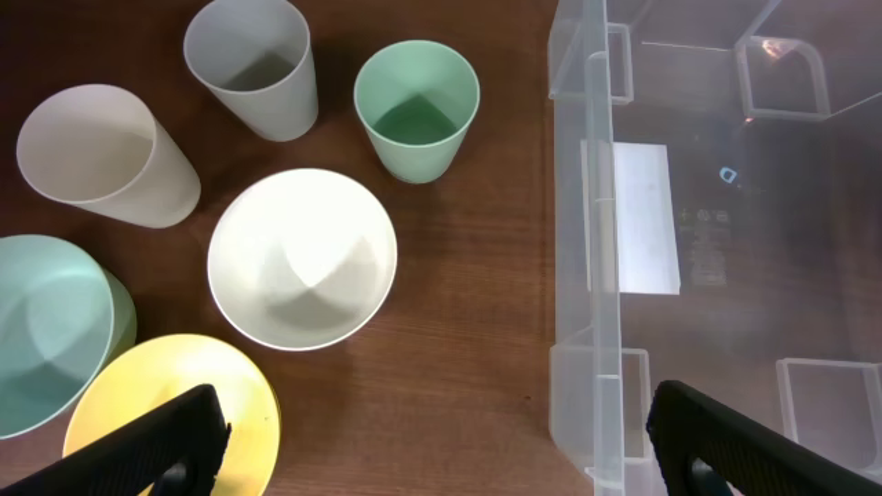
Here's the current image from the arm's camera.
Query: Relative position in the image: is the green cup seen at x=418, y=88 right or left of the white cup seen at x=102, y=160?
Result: right
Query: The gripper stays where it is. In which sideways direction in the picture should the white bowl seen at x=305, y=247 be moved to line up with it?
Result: right
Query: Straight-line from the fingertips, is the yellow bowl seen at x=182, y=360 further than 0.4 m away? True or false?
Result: False.
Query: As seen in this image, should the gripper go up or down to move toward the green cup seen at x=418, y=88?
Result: up
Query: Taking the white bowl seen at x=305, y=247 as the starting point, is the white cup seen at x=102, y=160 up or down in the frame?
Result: up
